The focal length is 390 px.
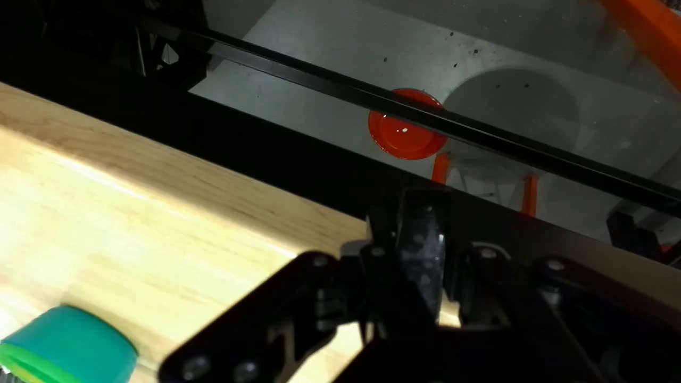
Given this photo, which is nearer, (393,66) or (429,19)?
(429,19)

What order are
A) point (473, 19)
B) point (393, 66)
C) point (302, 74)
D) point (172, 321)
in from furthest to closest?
point (393, 66), point (473, 19), point (302, 74), point (172, 321)

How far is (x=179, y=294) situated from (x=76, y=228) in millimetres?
80

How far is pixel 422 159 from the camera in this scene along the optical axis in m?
1.459

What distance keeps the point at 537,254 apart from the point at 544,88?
118.5 cm

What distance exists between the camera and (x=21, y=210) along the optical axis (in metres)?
0.268

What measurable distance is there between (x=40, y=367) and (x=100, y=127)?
22.6 centimetres

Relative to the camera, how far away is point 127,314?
333 millimetres

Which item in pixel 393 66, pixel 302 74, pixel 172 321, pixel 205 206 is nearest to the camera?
pixel 205 206

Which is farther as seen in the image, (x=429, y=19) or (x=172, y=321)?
(x=429, y=19)

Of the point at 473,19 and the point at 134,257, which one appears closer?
the point at 134,257

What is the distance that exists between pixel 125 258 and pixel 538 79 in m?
1.290

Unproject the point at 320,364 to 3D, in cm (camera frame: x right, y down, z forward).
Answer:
(-1.4, 11.7, 26.3)

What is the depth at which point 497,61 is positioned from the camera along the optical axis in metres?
1.228

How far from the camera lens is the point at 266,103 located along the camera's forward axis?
1.533 metres

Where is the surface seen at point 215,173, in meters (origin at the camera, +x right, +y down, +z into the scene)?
(-0.072, -0.010, 0.223)

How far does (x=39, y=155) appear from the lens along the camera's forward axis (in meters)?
0.218

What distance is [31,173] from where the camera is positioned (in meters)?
0.232

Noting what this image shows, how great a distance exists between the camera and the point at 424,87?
4.474 feet

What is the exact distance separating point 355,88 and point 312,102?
1.606ft

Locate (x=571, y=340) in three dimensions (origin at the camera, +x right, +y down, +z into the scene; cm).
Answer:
(4.7, 3.1, 8.0)

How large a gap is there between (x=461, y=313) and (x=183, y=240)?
0.161m

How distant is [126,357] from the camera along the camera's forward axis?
37.0 centimetres
